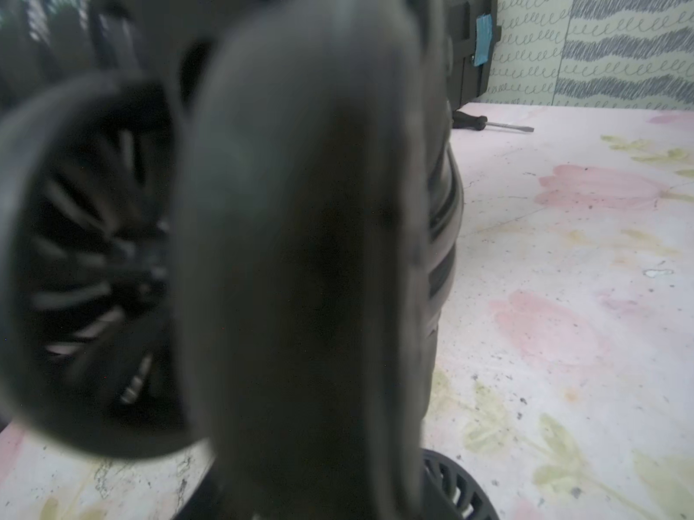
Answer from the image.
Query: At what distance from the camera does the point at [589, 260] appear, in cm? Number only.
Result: 26.4
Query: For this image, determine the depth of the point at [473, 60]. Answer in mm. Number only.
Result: 599
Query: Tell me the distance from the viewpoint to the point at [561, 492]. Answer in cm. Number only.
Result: 15.4
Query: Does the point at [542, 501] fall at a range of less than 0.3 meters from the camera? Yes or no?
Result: yes
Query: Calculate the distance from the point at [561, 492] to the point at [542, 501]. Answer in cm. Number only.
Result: 1.1
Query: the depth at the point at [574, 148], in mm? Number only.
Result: 422
